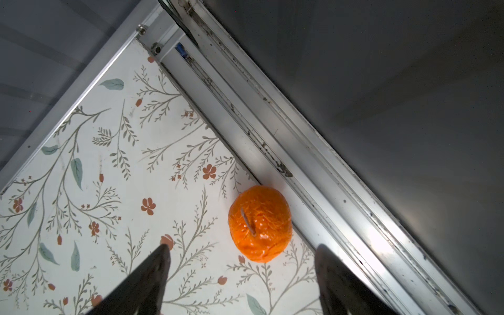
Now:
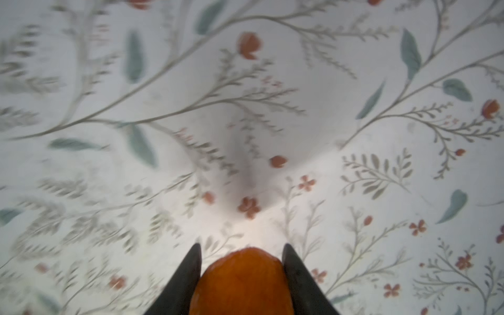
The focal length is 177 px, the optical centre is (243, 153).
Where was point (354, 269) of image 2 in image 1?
out of view
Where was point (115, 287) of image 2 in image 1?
out of view
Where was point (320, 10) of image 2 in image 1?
[193, 292]
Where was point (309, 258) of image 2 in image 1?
out of view
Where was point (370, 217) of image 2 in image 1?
out of view
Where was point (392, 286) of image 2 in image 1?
out of view
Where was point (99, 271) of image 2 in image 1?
out of view
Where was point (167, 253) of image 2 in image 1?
out of view
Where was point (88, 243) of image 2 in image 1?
out of view
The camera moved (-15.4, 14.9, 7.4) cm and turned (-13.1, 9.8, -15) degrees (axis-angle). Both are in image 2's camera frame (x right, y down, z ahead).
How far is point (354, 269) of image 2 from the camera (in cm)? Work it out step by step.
Same point in image 1: out of view, so can't triangulate
Depth by eye ≈ 14.2 cm
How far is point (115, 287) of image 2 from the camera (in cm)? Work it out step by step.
Same point in image 1: out of view, so can't triangulate
Depth by eye ≈ 15.1 cm
